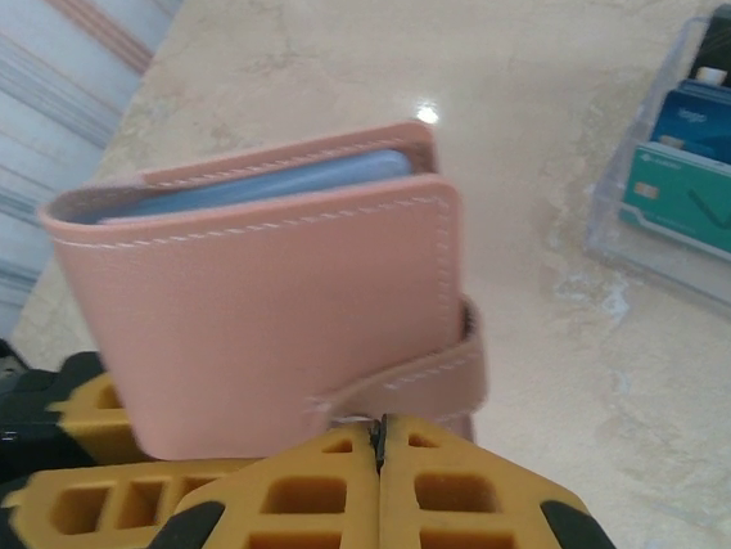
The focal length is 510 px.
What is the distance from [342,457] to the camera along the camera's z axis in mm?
76

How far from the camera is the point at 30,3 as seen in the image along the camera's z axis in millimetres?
523

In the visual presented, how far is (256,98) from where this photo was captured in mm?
475

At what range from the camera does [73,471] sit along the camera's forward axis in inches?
4.34

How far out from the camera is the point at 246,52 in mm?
505

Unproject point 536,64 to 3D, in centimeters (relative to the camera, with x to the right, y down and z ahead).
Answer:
(12.2, -14.9, 35.1)

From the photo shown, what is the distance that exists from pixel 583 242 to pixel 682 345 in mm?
77

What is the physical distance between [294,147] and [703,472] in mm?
259

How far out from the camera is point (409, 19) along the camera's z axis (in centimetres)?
41.9

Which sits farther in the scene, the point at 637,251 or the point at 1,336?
the point at 1,336

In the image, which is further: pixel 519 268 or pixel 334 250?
pixel 519 268

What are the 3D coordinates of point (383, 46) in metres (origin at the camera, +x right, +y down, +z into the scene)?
(0.015, -0.193, 0.423)

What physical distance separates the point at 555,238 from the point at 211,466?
0.255 meters

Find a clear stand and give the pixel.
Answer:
[676,259]

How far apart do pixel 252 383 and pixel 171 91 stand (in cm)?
52.3

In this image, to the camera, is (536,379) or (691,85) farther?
(536,379)

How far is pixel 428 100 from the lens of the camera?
0.384 meters

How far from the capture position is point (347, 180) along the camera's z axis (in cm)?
9.3
